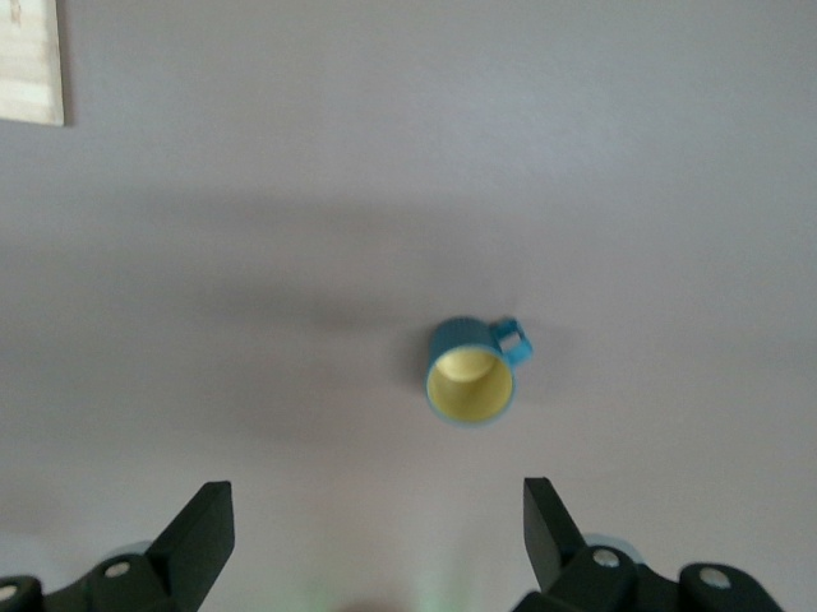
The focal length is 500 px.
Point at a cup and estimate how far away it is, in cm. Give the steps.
Position in the image: (455, 369)
Edge pixels: (476, 424), (480, 321)
Size in pixels = √((480 - 476)² + (424 - 321)²) = 103 px
Physical size ≈ 10.5 cm
Distance from the camera = focal length × physical size / size in pixels = 500 × 10.5 / 103 = 51.0 cm
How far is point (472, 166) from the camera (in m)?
0.484
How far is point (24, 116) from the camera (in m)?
0.488
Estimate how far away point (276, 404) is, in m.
0.574
